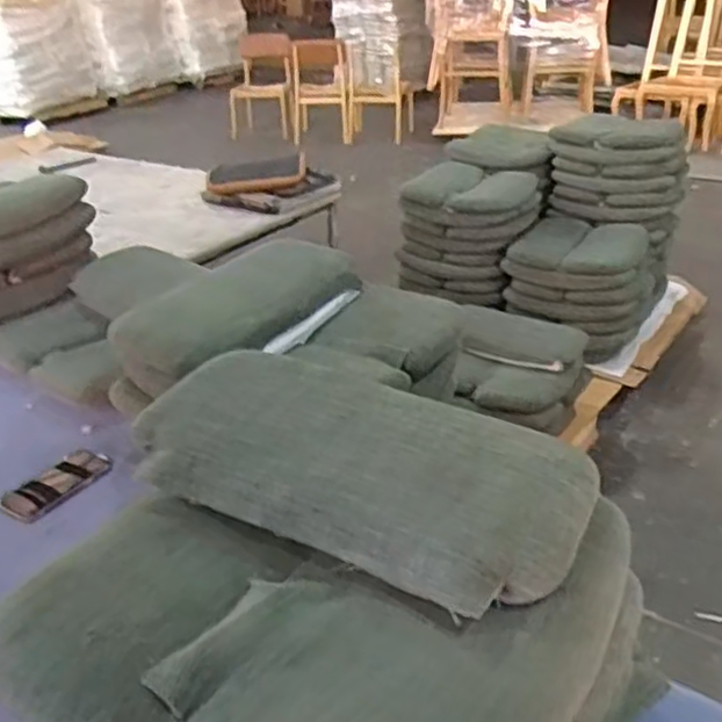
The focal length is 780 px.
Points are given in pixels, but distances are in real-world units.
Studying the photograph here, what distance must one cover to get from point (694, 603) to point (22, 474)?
5.237 ft

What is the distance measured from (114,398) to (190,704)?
0.726 meters

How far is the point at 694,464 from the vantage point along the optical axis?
2.460 m

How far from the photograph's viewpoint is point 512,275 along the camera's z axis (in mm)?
2885

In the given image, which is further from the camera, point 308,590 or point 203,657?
point 308,590

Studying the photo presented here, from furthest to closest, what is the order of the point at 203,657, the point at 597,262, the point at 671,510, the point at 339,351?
the point at 597,262, the point at 671,510, the point at 339,351, the point at 203,657

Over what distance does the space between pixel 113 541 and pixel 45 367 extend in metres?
0.879

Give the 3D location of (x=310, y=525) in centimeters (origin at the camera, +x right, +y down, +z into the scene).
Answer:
(-4.4, 14.3, 68.3)

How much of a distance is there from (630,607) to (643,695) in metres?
0.191

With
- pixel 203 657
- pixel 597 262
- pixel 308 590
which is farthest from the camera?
pixel 597 262

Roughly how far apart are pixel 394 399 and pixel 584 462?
0.204 m

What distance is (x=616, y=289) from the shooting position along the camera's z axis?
268.6cm

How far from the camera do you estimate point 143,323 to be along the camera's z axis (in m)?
1.193

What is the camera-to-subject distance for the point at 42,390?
1.381 m

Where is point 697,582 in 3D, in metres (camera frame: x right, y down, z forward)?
(0.846, 0.556, 2.001)

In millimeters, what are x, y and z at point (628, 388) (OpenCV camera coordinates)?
(918, 93, 2694)

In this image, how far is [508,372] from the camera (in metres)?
2.268

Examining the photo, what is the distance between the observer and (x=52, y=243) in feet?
5.348

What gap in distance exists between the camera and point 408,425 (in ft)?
2.521

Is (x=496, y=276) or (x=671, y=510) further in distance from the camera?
(x=496, y=276)

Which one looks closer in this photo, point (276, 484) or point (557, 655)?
point (557, 655)

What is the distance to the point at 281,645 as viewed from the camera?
594 millimetres

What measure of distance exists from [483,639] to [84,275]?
1.408 metres
